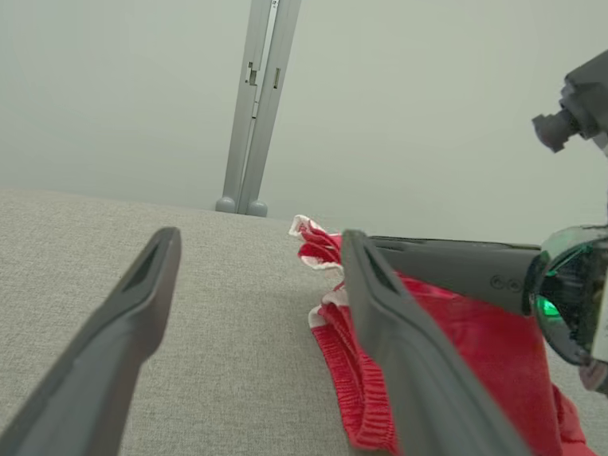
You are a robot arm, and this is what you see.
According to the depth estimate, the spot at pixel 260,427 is 225 mm from the camera.
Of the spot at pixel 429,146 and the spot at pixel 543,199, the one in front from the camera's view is the spot at pixel 429,146.
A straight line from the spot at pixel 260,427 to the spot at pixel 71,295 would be 167 mm long.
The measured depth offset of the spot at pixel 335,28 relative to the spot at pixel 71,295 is 394 mm.
